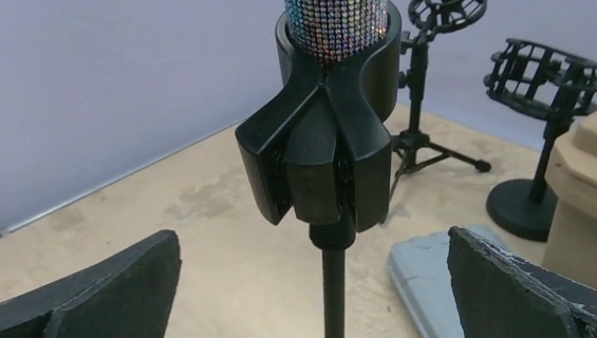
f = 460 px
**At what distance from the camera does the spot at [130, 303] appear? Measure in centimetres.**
roughly 10.7 cm

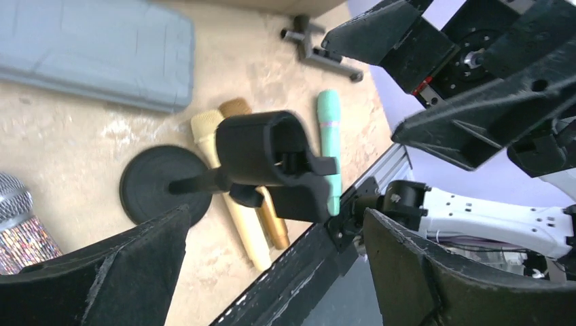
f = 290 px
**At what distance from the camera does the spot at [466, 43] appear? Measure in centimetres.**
roughly 22.0 cm

